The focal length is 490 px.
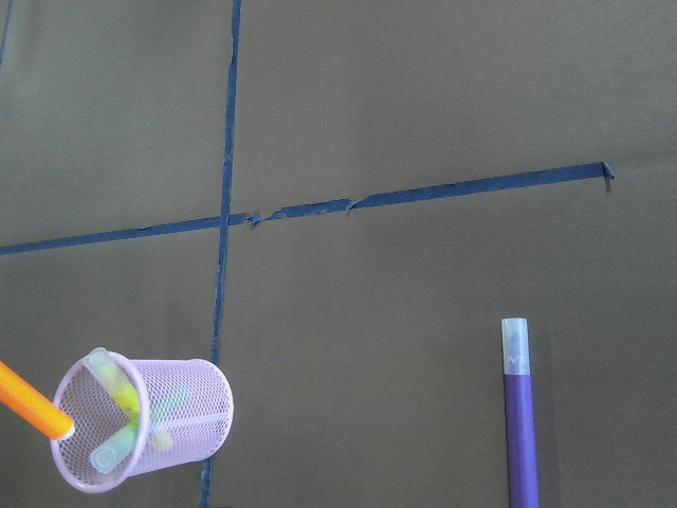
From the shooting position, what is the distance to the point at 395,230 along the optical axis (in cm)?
37.1

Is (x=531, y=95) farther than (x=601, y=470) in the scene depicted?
Yes

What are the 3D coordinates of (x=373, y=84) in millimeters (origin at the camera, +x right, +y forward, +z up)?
(28, 407, 140)

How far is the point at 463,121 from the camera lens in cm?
36.6

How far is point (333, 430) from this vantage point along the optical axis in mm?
357

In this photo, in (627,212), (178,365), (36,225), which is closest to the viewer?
(627,212)

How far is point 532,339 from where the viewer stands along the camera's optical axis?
1.034ft

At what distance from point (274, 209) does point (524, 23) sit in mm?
242

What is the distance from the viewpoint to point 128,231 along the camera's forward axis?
1.611 ft

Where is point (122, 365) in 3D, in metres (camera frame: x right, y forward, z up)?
(-0.144, 0.323, -0.075)

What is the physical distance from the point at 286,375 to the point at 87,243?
0.278 metres

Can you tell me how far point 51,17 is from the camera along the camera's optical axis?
2.083 feet

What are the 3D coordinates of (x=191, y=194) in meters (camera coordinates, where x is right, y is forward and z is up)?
(-0.141, 0.465, 0.055)

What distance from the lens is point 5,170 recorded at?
1.987 feet

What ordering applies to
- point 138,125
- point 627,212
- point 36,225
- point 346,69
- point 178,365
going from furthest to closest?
point 36,225
point 138,125
point 346,69
point 178,365
point 627,212

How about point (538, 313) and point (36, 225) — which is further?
point (36, 225)

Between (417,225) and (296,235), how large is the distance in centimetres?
10.3

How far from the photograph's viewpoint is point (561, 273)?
317 millimetres

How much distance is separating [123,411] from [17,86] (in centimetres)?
51.5

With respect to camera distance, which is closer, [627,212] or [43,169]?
[627,212]

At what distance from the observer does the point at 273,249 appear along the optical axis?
41.3 centimetres

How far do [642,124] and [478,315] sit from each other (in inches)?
6.40

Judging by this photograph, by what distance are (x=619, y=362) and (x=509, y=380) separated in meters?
0.065
